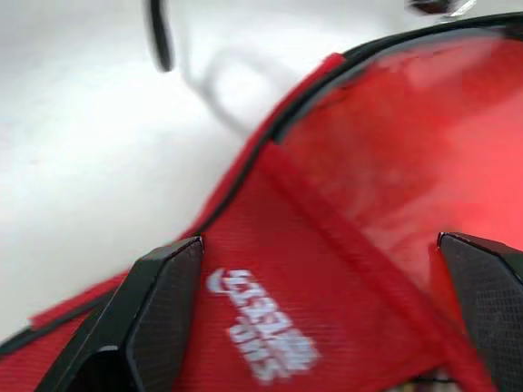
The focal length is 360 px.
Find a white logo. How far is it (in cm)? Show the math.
Position in the image: (261, 332)
Endpoints: (226, 270), (294, 375)
Size in the image = √((294 − 226)² + (375 − 270)²) = 125 px
True size ≈ 3.4 cm
Distance from the camera = focal length × true size ÷ size in the image = 360 × 3.4 ÷ 125 = 9.8 cm
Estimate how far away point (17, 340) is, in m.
0.094
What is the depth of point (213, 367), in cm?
8.9
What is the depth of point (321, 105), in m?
0.122
